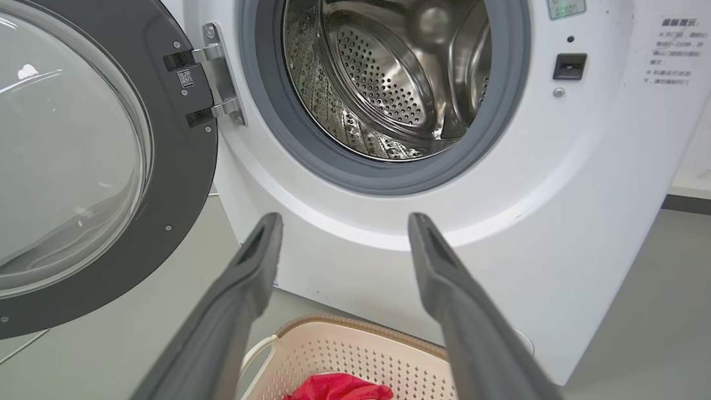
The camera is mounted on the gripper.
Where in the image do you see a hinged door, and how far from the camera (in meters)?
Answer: (179, 169), 0.429 meters
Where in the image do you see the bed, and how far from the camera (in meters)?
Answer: I can't see the bed here.
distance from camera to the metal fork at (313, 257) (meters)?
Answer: No metal fork in view, so I can't say.
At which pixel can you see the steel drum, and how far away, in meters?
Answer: (393, 71), 0.729 meters
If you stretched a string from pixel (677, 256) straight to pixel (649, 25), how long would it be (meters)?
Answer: 0.723 meters.
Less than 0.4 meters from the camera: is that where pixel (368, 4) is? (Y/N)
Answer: N.
